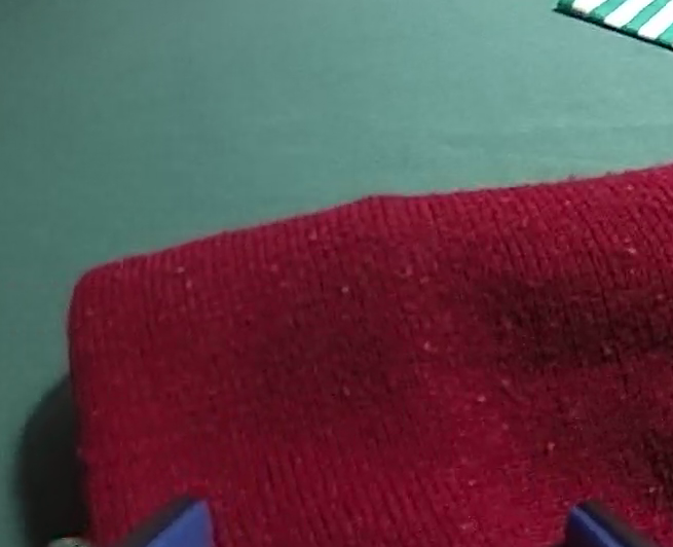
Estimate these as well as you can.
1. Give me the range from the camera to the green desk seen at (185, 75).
35.9 centimetres
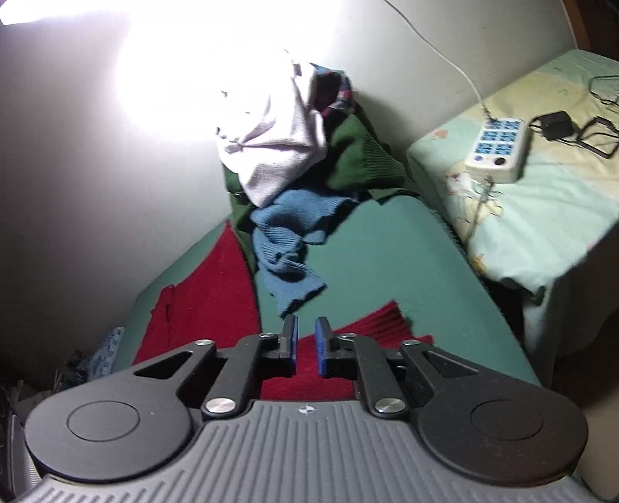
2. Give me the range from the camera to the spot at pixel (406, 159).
63.1 centimetres
